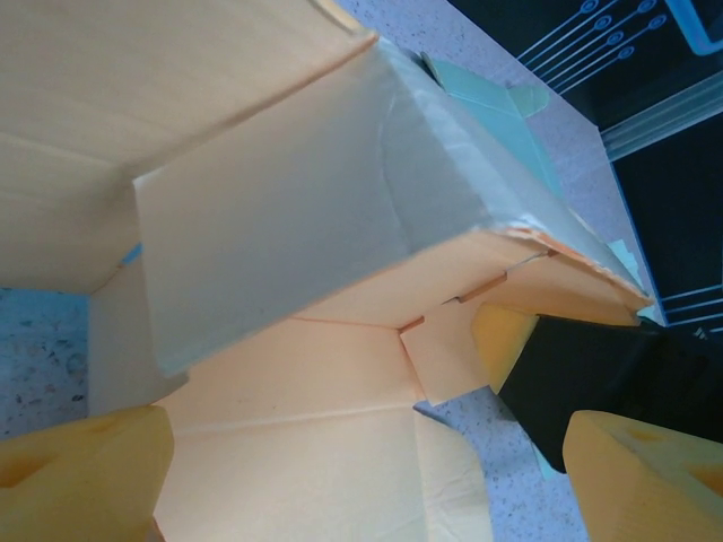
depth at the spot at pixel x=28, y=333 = 13 centimetres
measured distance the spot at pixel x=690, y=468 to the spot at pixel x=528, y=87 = 51 centimetres
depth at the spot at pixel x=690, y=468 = 7 centimetres
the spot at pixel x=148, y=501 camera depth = 9 centimetres
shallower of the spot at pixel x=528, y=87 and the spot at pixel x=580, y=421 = the spot at pixel x=580, y=421
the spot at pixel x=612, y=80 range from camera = 57 centimetres
